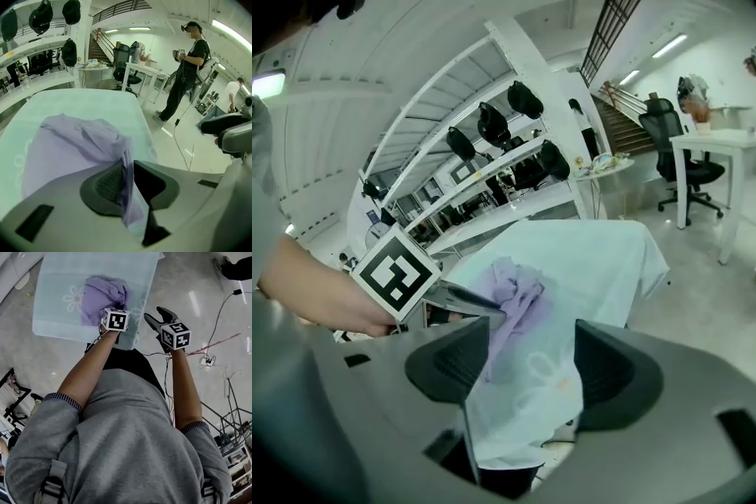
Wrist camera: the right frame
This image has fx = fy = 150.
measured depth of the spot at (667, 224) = 82 cm
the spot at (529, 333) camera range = 24 cm
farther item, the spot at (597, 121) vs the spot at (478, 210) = the spot at (478, 210)
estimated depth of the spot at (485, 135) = 80 cm
